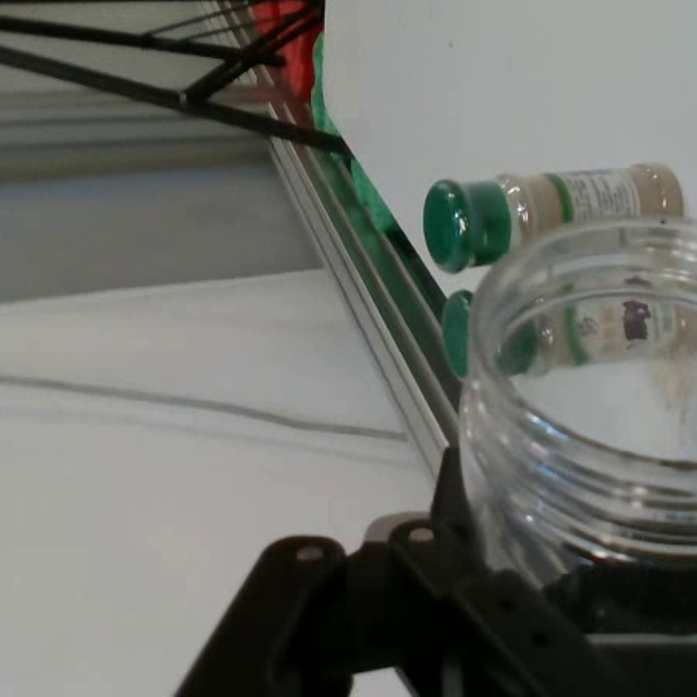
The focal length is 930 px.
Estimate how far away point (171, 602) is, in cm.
68.2
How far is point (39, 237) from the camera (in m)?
1.022
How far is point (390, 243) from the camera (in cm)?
94.4
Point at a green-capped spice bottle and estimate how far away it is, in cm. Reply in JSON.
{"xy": [474, 220], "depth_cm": 35.2}
